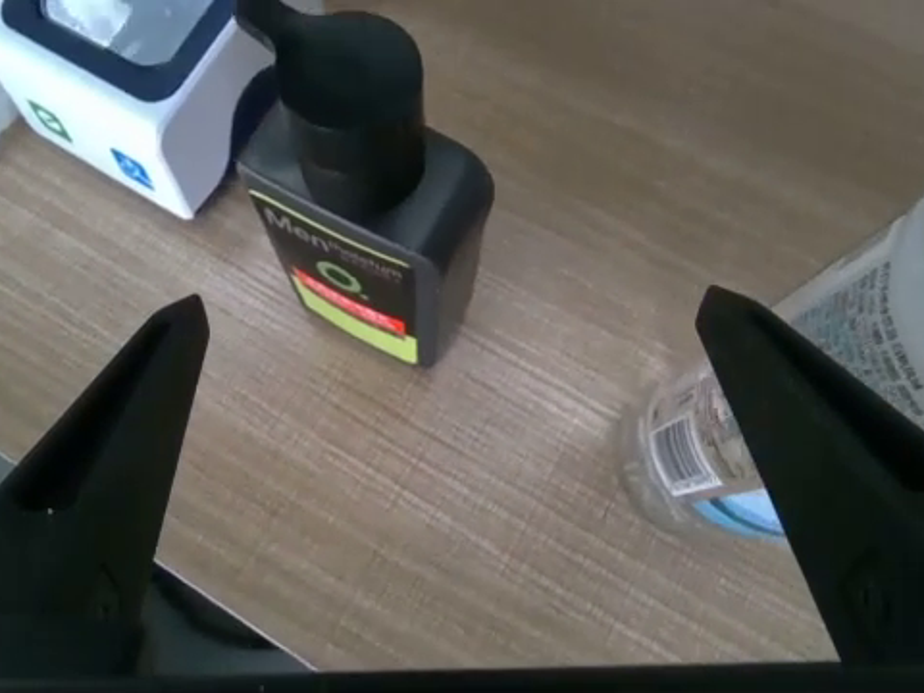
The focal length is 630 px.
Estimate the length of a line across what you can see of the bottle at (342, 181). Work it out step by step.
True size ≈ 6.5 cm
Endpoints: (247, 183), (491, 180)
Size in the image = √((491 − 247)² + (183 − 180)²) = 244 px
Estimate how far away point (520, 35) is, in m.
0.303
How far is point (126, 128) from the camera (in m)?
0.225
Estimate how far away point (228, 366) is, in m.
0.252
